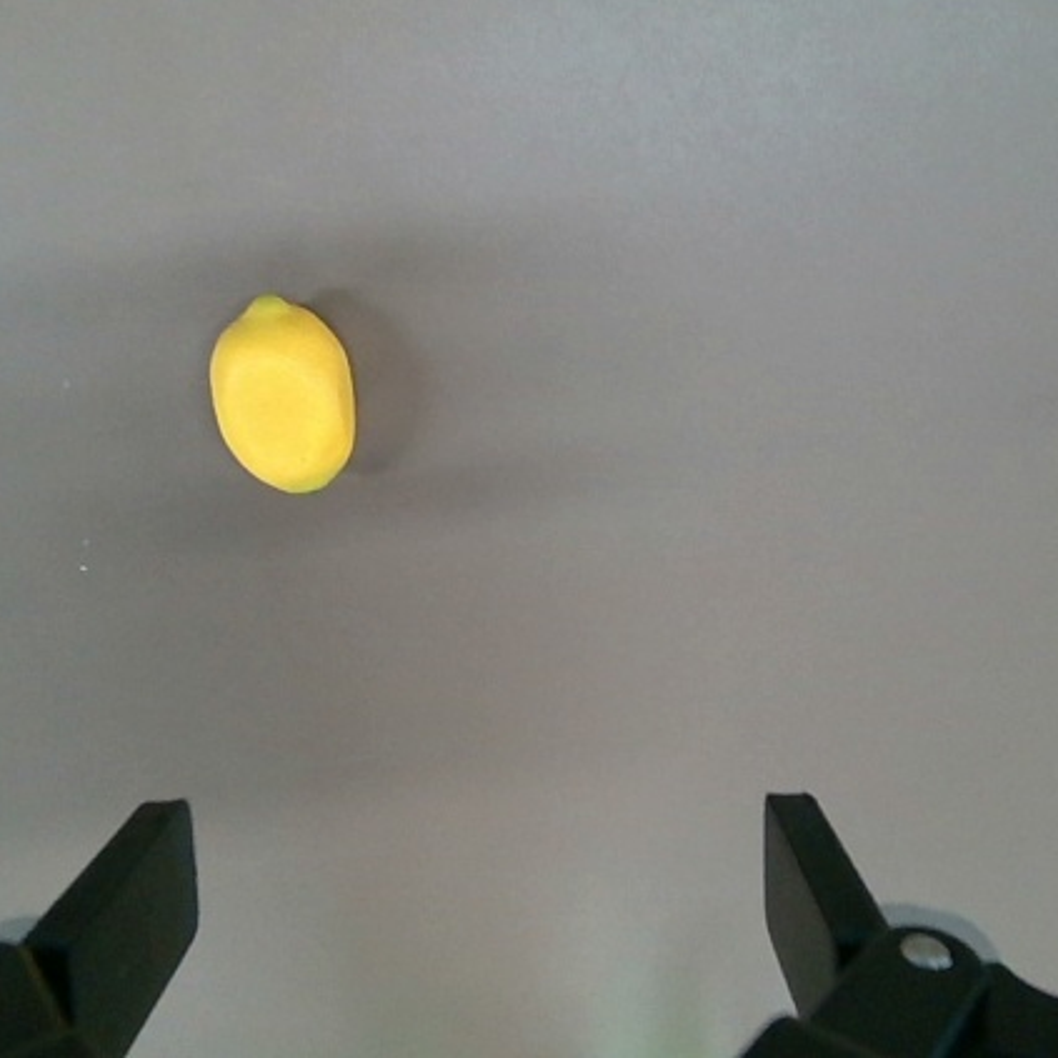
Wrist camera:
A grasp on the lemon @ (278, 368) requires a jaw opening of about 6.0 cm.
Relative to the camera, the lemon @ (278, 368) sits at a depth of 41.5 cm.
